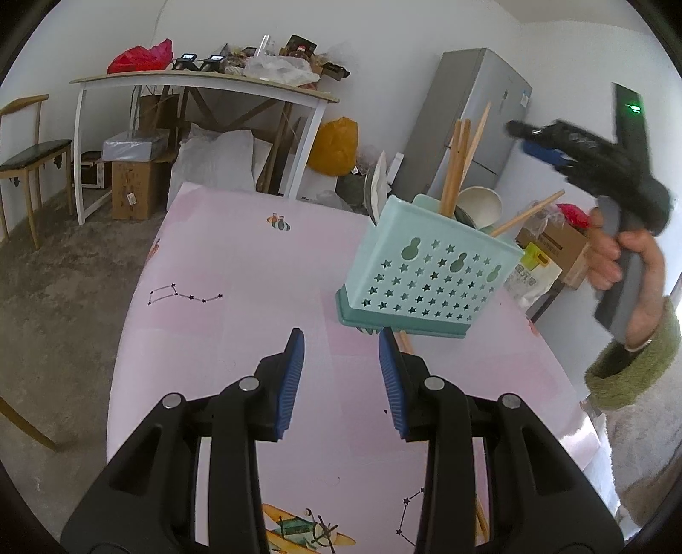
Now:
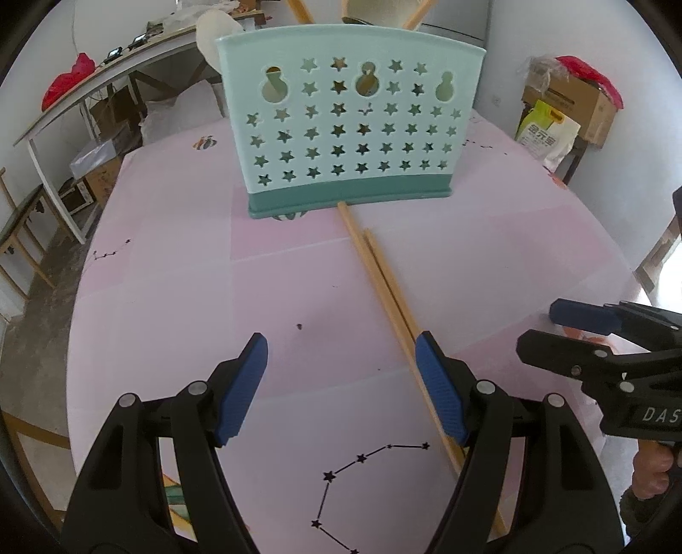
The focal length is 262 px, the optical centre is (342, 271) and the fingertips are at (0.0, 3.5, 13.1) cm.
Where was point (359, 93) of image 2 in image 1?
[450, 269]
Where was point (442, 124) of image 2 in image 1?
[480, 295]
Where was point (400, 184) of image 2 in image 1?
[440, 326]
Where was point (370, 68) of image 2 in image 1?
[463, 256]
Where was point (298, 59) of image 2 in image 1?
[433, 238]
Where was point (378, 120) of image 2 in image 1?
[450, 287]
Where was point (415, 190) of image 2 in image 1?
[446, 331]
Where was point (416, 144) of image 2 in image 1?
[461, 304]
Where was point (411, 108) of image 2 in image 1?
[470, 283]
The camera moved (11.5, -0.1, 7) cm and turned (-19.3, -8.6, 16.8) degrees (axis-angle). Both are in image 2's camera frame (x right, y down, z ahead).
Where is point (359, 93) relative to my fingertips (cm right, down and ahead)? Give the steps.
In image 1: (450, 269)
Lens distortion: large, but it mostly cancels out here
Without the rotation = (450, 269) rotated by (19.3, 8.6, -16.8) degrees = (491, 130)
Disparity in x = 491 - 359 = 132 px
Pixels from centre = 491 - 342 = 149 px
Depth = (focal length * move right - pixels from centre * move ahead) / disparity = (262 * 11.5 - 149 * 7) / 132 = (3013 - 1043) / 132 = 1970 / 132 = 14.9 cm
Right of the camera ~ 1.2 cm
Down from the camera ~ -12.2 cm
From the fingertips = (right, down, depth) - fingertips = (1.2, -12.2, 14.9) - (0.0, 3.5, 13.1) = (1.2, -15.7, 1.8) cm
Between the fingers? no
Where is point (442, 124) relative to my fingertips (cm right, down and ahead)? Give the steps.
In image 1: (480, 295)
Lens distortion: too large to triangulate
Estimated depth ~ 16.8 cm
Right of the camera ~ 7.7 cm
Down from the camera ~ -11.3 cm
From the fingertips = (right, down, depth) - fingertips = (7.7, -11.3, 16.8) - (0.0, 3.5, 13.1) = (7.7, -14.8, 3.7) cm
Between the fingers? no
